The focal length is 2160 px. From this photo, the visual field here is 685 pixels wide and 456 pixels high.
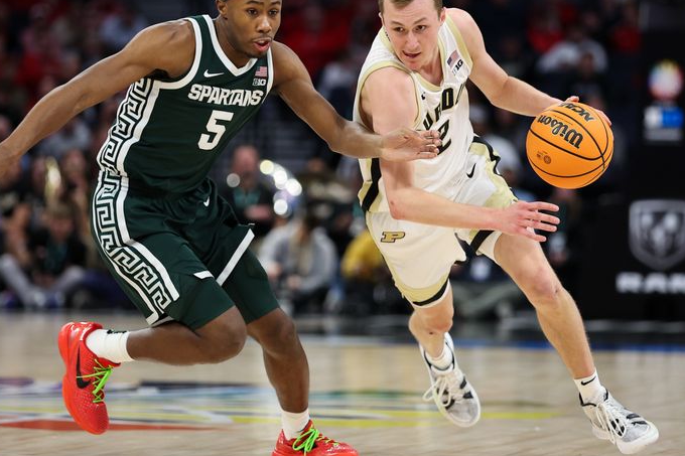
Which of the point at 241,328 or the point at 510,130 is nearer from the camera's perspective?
the point at 241,328

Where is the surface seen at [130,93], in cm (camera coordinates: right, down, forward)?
(-82, -52, 832)

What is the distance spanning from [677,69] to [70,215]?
7.20 m

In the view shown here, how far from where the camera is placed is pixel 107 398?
11.4 metres

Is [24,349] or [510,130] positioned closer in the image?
[24,349]

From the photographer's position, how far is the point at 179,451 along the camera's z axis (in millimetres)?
8590

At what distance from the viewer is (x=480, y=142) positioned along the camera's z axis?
9.38 metres

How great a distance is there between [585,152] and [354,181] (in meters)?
13.8

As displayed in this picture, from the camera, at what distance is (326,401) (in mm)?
11333

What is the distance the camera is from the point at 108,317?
2082 cm

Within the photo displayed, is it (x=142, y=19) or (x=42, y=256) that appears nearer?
(x=42, y=256)

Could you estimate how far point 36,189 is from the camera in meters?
23.9

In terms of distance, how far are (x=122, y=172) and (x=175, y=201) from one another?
0.24 metres

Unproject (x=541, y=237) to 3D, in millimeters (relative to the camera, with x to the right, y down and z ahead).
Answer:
(727, 33, 7885)

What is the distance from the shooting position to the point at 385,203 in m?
9.22

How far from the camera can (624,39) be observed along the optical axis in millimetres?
24495

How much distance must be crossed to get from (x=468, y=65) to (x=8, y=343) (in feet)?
27.5

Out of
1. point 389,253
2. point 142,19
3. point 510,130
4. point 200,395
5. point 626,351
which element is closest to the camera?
point 389,253

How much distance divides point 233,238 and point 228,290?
0.80 feet

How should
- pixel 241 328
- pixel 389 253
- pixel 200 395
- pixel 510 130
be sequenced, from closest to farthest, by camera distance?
1. pixel 241 328
2. pixel 389 253
3. pixel 200 395
4. pixel 510 130

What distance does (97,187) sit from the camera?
8.42 metres

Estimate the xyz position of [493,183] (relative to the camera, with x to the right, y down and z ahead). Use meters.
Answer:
(0.64, -0.19, 9.10)

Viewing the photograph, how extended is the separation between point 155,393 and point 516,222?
441 centimetres
